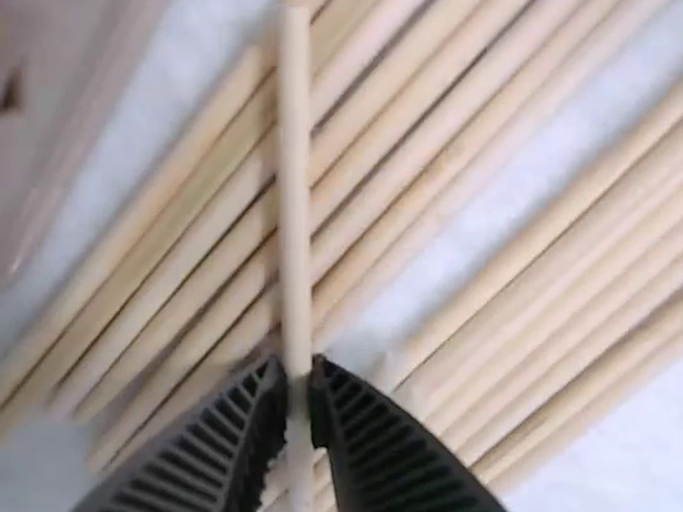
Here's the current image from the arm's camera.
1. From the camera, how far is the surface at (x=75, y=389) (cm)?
12.4 centimetres
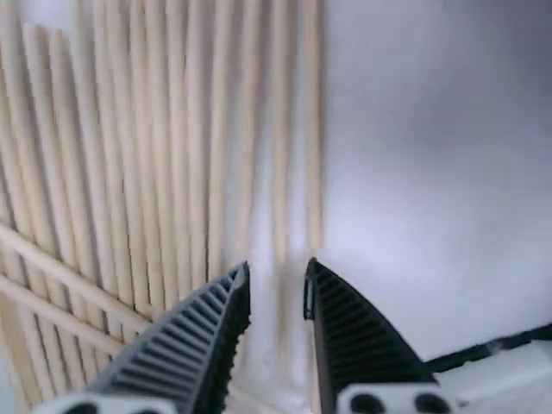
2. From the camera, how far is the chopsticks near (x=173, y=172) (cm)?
14.9 centimetres
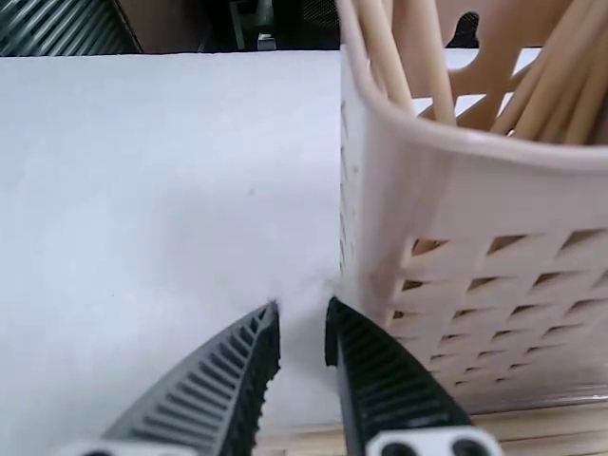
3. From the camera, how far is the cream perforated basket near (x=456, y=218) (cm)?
8.6 centimetres
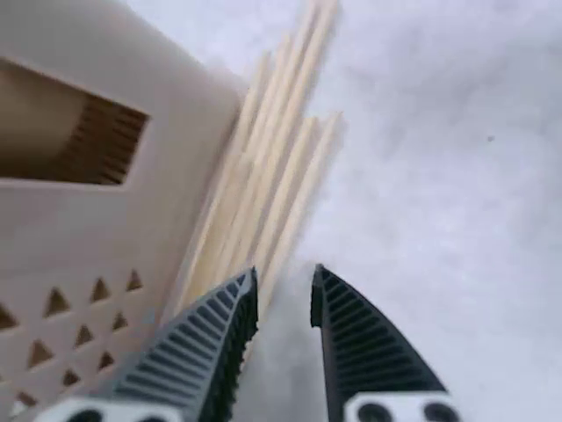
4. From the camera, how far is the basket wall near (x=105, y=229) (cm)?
11.9 centimetres
